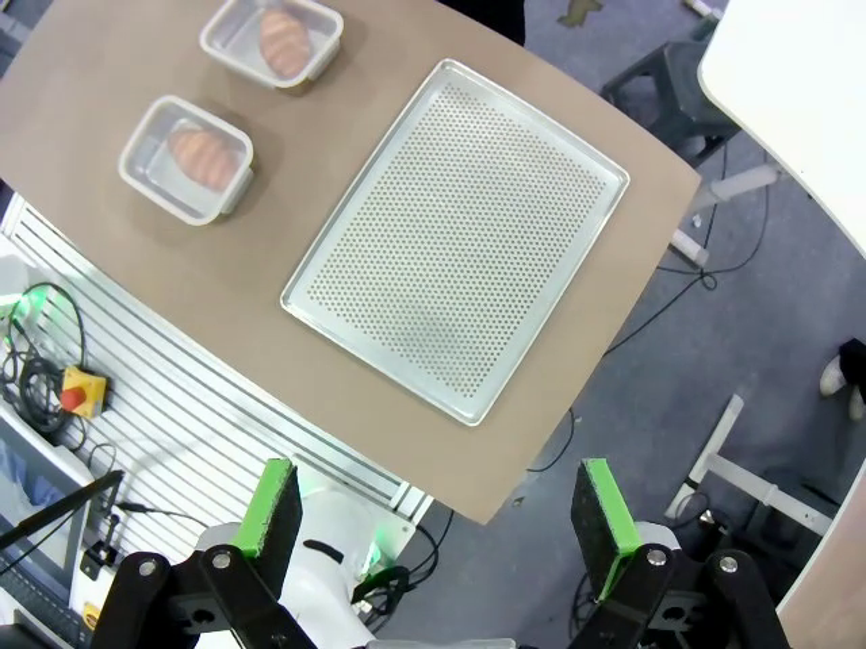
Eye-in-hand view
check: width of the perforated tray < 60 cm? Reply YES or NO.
YES
